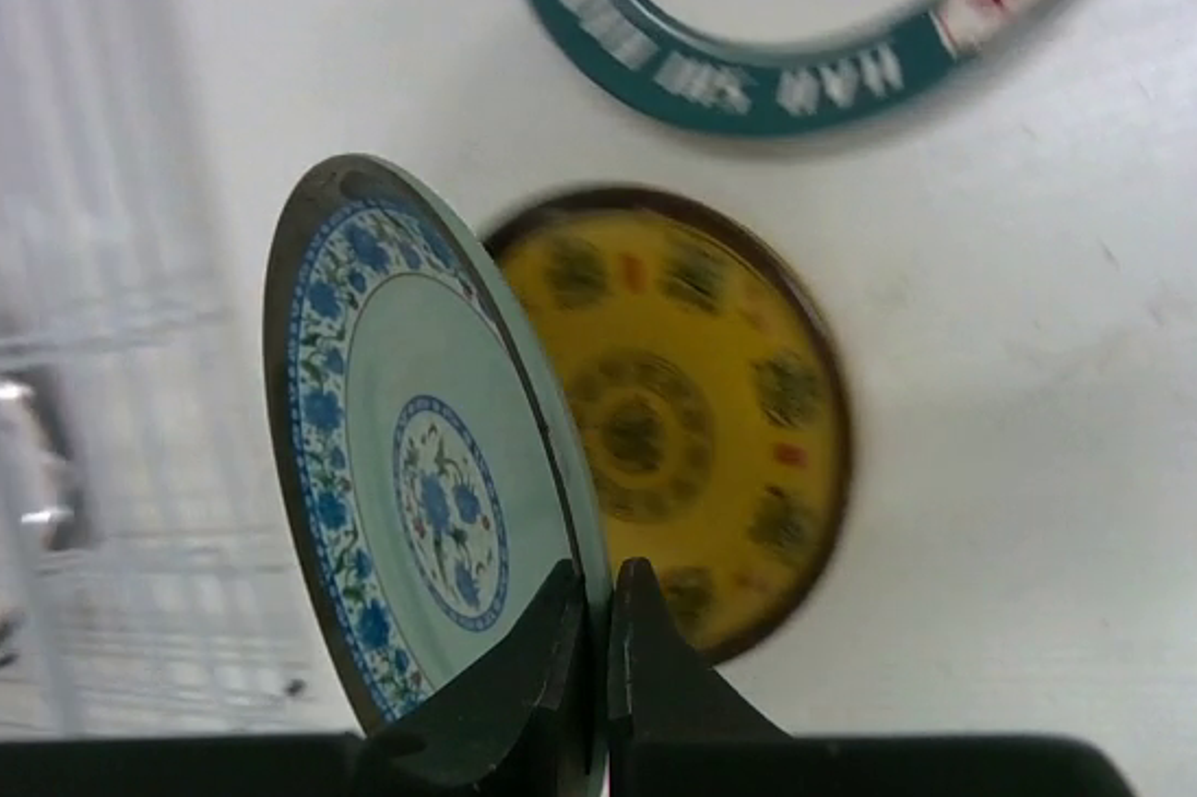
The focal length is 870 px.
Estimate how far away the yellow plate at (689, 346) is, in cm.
26.0
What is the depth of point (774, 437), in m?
0.249
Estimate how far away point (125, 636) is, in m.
0.435
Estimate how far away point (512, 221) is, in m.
0.272
